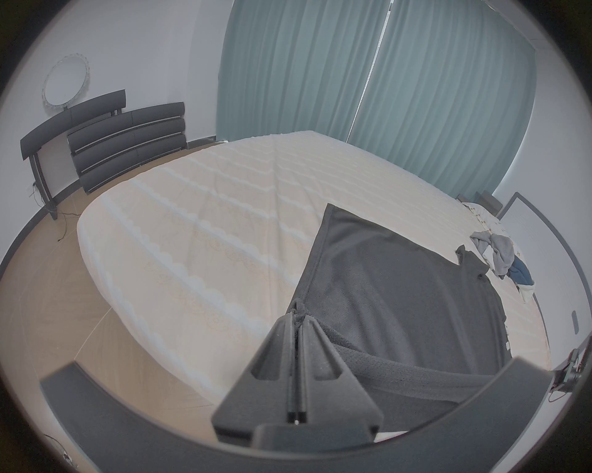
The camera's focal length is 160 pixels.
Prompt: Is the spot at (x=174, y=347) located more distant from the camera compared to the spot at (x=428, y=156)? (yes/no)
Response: No.

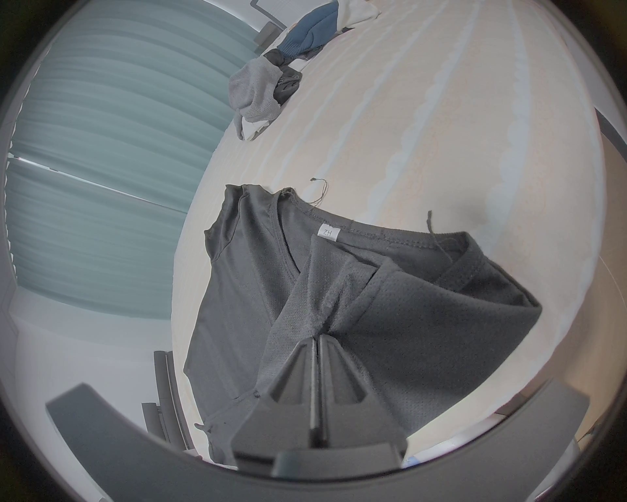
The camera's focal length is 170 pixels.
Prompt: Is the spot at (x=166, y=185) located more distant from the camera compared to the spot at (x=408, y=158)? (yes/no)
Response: Yes.

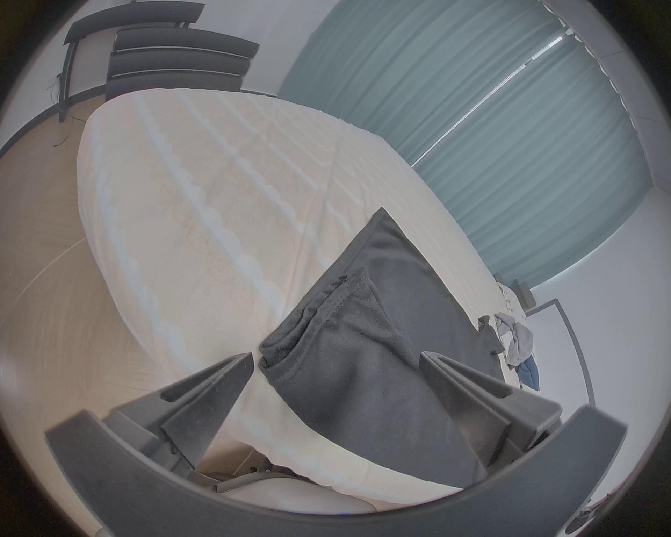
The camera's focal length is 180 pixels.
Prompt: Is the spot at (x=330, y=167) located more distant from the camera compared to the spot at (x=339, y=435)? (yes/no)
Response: Yes.

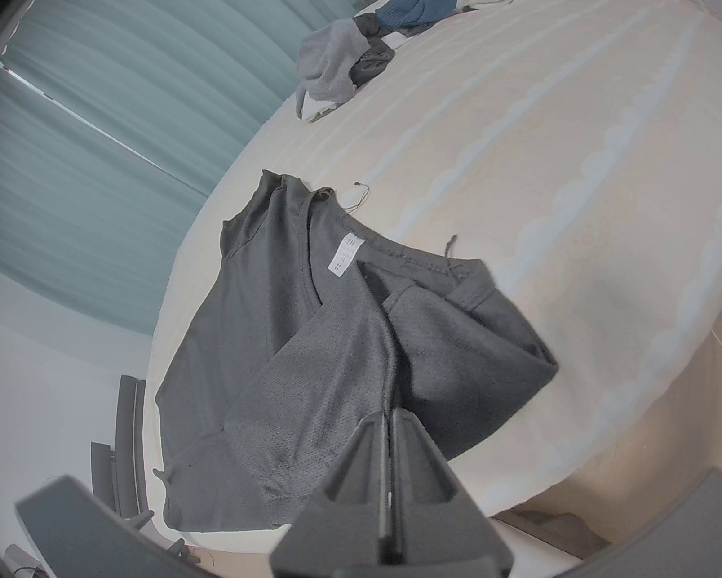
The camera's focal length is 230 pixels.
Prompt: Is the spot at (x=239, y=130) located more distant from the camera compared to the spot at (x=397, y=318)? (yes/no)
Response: Yes.

